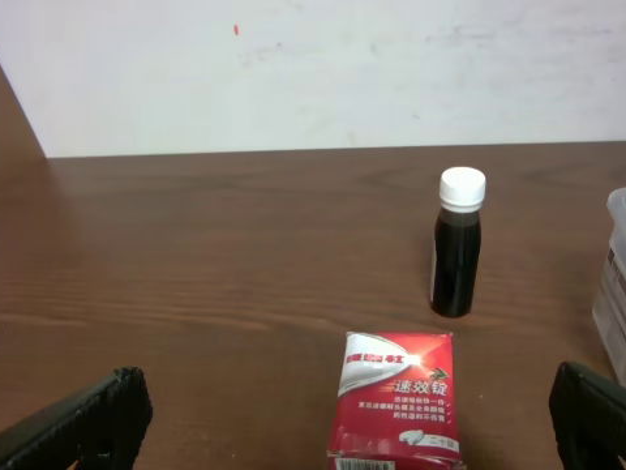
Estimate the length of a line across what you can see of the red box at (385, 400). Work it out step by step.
Physical span: about 6.4 cm
Edge pixels: (338, 400), (454, 400)
Span in pixels = 454 - 338 = 116 px
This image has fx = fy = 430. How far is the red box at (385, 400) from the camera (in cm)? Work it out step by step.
Distance from the camera = focal length * physical span / span in pixels = 430 * 6.4 / 116 = 23.7 cm
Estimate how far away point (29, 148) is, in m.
0.655
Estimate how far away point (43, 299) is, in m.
0.388
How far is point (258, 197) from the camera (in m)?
0.519
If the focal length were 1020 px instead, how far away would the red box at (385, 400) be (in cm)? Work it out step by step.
Distance from the camera = focal length * physical span / span in pixels = 1020 * 6.4 / 116 = 56.3 cm
